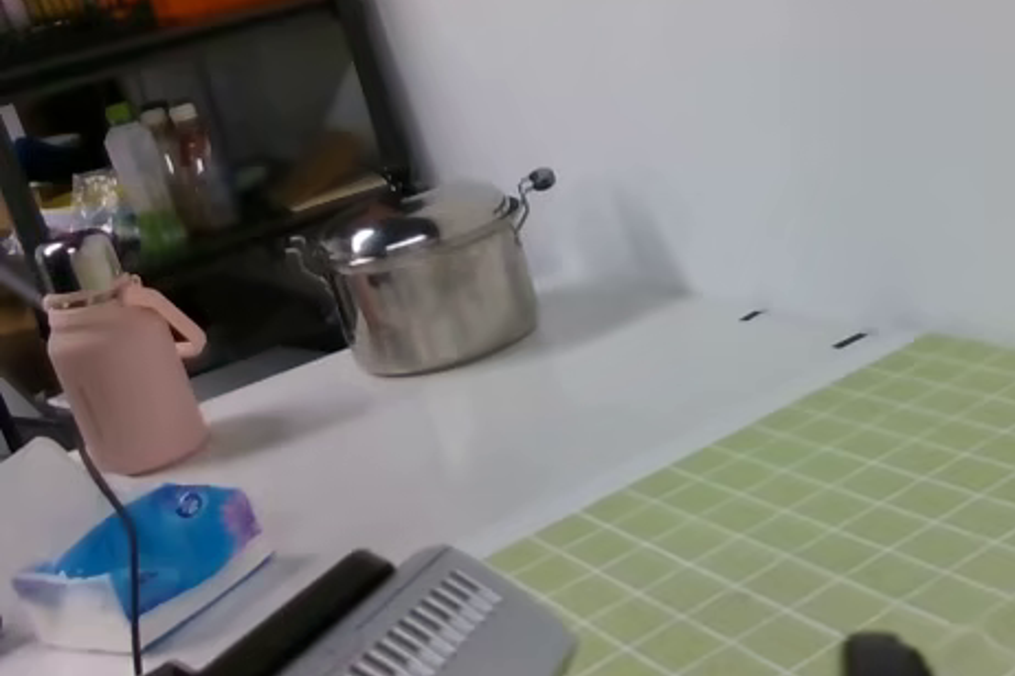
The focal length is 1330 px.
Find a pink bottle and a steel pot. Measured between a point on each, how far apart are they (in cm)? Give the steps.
Pink bottle: pixel (121, 369), depth ≈ 120.1 cm
Steel pot: pixel (440, 282), depth ≈ 132.1 cm
Gap in the image plane ≈ 27.8 cm
Depth gap = 132.1 − 120.1 = 12.0 cm
Straight-line distance = √(gap in the image plane² + depth gap²) = √(27.8² + 12.0²) = 30.3 cm
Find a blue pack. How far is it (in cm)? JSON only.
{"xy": [157, 556], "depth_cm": 91.5}
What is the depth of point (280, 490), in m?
1.104
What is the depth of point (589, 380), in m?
1.206
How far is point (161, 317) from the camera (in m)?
1.247
